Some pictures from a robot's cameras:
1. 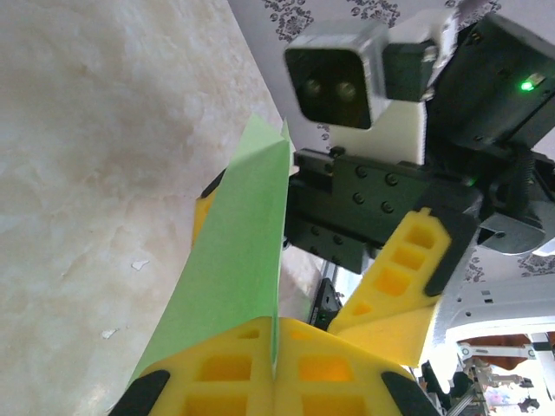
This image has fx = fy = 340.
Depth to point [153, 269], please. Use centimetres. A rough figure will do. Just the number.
26
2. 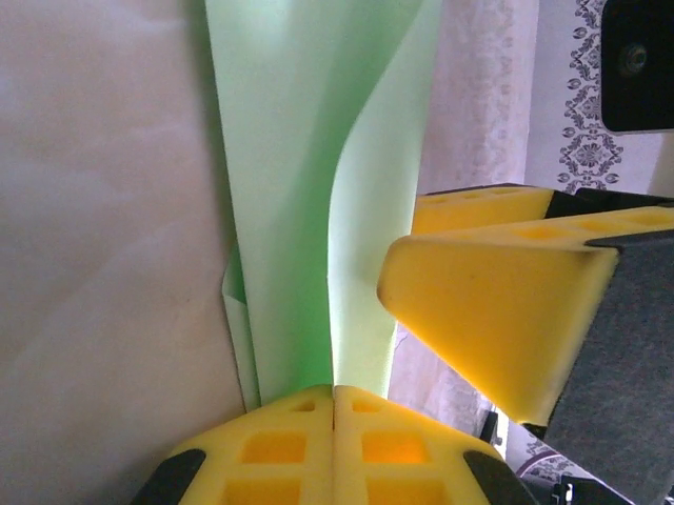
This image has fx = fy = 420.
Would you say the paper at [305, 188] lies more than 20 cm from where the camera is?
no
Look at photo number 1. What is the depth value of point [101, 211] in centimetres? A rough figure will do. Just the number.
24
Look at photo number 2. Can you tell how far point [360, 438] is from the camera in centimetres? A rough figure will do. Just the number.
7
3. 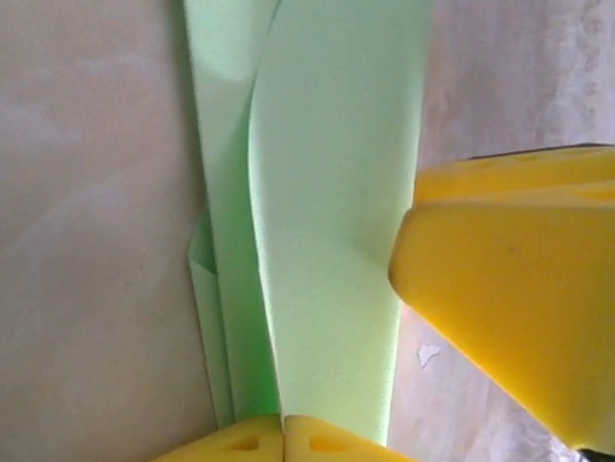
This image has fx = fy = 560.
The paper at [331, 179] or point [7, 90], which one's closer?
point [7, 90]
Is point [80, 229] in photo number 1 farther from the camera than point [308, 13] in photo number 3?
yes
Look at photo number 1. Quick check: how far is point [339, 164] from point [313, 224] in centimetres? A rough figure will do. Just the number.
4
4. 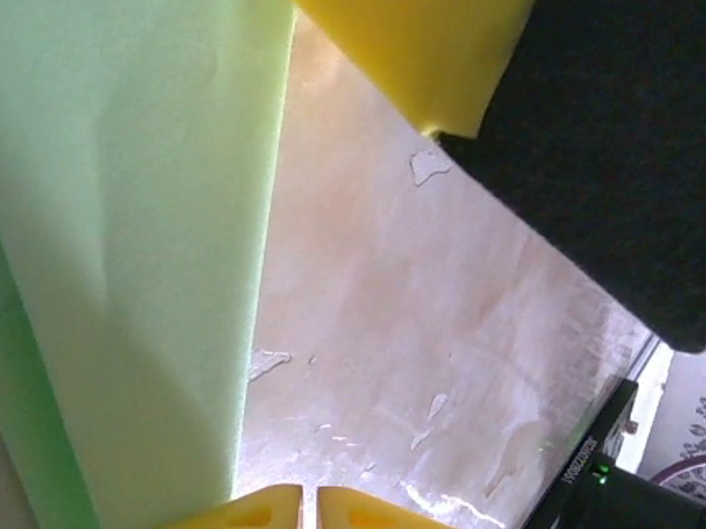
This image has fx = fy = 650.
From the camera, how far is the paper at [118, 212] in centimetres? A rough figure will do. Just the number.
7
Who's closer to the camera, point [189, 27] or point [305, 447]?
point [189, 27]
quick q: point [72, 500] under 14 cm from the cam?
yes
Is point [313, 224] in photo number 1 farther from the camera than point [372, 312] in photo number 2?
yes
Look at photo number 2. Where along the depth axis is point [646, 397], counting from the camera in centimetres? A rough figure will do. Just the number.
7
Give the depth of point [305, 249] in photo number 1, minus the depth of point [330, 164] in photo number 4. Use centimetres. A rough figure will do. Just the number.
11
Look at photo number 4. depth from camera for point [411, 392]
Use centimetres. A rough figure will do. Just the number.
16
